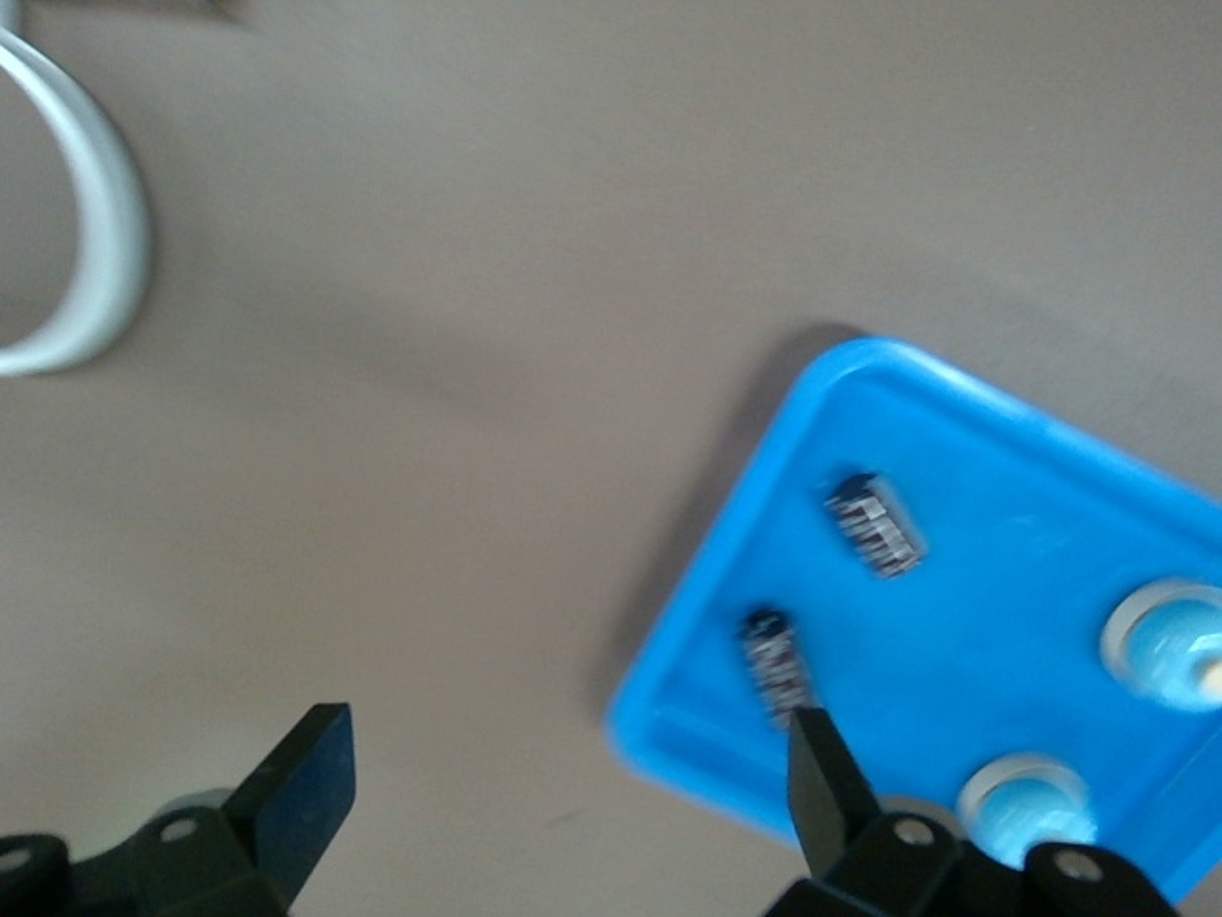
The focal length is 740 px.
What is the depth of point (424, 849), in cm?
46.7
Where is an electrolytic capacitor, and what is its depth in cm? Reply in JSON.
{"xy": [863, 505], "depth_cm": 35.2}
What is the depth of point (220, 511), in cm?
40.6
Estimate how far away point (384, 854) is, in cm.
47.1
